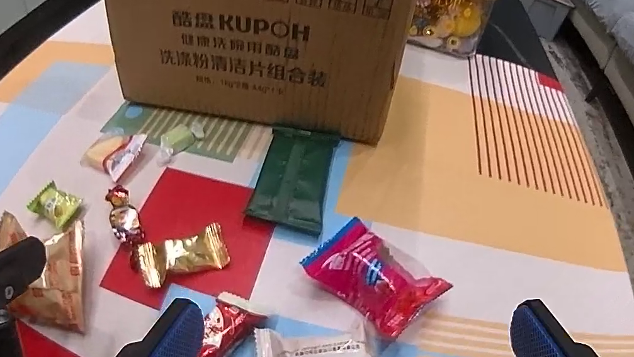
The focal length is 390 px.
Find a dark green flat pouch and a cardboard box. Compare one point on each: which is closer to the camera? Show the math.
Dark green flat pouch: at (293, 178), depth: about 26.7 cm
Cardboard box: at (257, 29), depth: about 23.6 cm
Depths: 23.6 < 26.7
Closer to the camera: cardboard box
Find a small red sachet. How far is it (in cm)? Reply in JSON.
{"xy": [219, 343], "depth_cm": 17.5}
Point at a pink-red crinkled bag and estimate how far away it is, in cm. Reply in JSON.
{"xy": [374, 279], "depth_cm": 20.1}
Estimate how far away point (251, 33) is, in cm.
23.9
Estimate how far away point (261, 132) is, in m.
0.30
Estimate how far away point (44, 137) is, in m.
0.27
